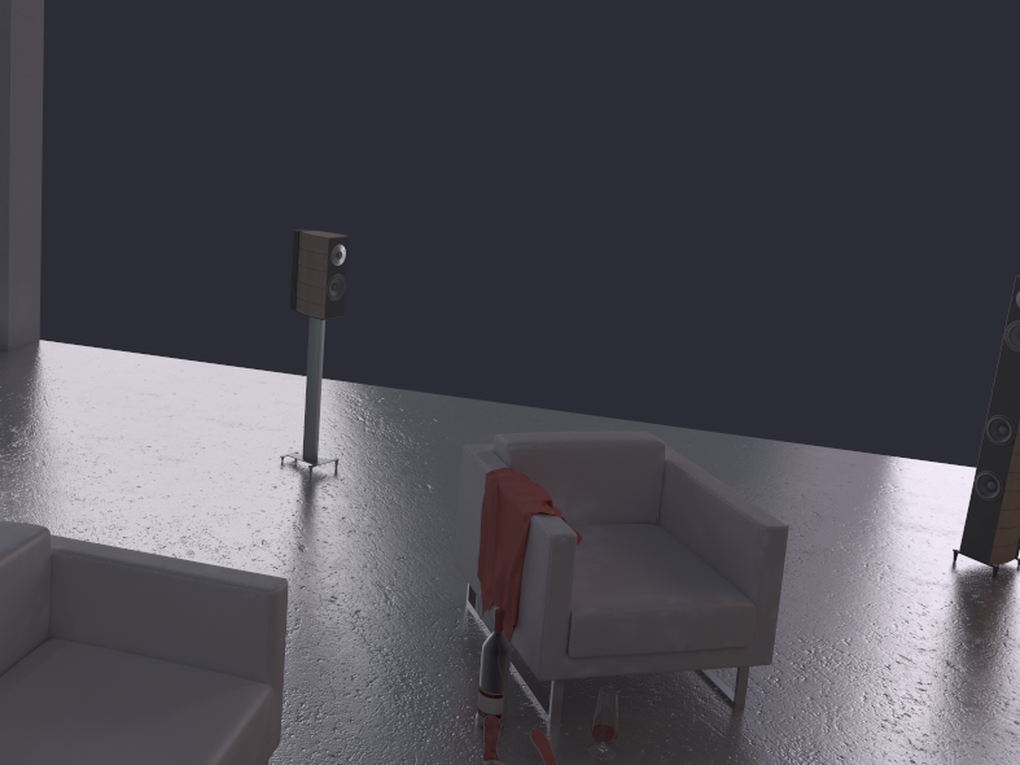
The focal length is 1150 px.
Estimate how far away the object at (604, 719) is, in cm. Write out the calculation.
Opposite edges: (608, 686), (601, 761)
Real span ~ 25.9 cm
Span in the image = sqrt((608 - 601)**2 + (761 - 686)**2) = 75 px
Depth = focal length * real span / span in the image = 1150 * 25.9 / 75 = 397.1 cm
